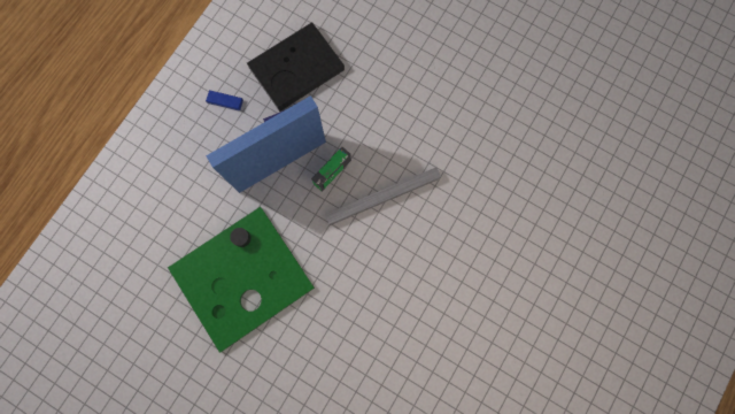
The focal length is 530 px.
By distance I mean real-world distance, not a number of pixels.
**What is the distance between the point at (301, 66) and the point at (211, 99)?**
165 mm

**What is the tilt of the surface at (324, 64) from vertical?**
90 degrees

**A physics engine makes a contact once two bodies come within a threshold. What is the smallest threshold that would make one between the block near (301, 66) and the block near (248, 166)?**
70 mm

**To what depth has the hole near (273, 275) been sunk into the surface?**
6 mm

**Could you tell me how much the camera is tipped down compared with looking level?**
78 degrees

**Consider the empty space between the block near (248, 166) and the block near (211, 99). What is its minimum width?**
107 mm

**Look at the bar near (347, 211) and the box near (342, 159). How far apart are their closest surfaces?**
40 mm

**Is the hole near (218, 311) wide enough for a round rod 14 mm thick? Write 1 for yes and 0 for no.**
1

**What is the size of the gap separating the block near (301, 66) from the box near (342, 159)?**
125 mm

